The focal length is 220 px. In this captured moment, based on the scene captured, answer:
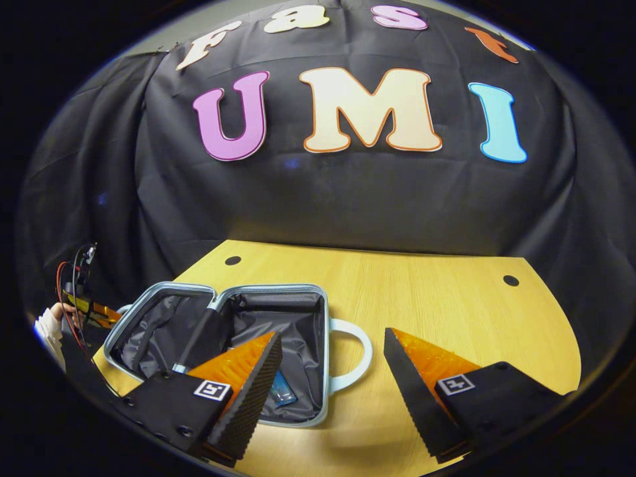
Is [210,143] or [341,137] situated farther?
[210,143]

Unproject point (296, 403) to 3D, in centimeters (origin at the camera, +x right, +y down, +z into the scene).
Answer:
(-3.8, 27.7, 22.0)

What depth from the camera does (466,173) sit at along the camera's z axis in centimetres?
44.6

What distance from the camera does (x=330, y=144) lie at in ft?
1.657

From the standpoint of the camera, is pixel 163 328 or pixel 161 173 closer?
pixel 163 328

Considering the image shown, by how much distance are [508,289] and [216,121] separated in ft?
3.376

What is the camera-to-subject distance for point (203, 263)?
68.7 cm

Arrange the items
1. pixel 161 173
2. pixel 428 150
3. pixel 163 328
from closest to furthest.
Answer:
pixel 163 328, pixel 428 150, pixel 161 173

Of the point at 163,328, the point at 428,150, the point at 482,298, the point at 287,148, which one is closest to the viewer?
the point at 163,328

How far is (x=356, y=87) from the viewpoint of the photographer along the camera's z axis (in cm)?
41.5

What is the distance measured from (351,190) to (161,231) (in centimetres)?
92.5

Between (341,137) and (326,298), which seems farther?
(341,137)

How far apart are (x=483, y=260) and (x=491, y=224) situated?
5.31 inches

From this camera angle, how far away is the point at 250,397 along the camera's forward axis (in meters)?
0.068

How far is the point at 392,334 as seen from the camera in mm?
130

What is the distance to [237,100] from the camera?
0.467 metres

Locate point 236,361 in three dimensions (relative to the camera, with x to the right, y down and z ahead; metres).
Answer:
(-0.049, 0.080, 0.097)

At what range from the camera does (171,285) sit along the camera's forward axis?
17.65 inches

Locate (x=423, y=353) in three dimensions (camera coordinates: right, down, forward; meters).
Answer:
(0.061, 0.077, 0.096)

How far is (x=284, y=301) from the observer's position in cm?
41.7

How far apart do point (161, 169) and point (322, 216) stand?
0.724 metres

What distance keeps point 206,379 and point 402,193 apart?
58.0 centimetres

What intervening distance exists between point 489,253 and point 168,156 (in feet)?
4.098
